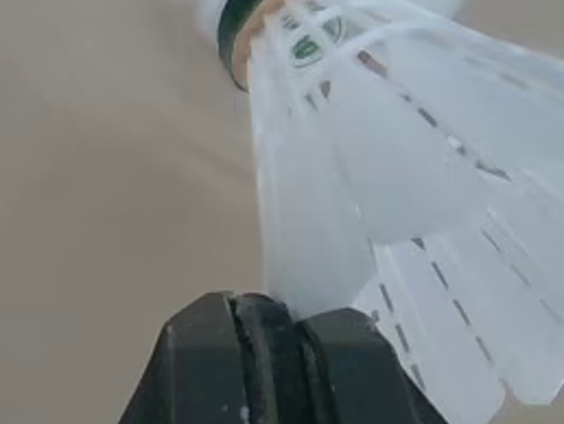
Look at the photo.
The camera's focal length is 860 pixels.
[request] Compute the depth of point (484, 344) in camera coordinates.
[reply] It's 11.6 centimetres away.
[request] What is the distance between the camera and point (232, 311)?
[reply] Point (232, 311) sits about 8.3 centimetres away.
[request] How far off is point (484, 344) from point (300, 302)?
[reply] Straight line: 3.1 centimetres.
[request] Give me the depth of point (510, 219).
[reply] Maybe 11.4 centimetres.
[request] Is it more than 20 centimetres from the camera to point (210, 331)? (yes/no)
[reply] no
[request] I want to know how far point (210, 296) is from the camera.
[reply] About 8.8 centimetres.
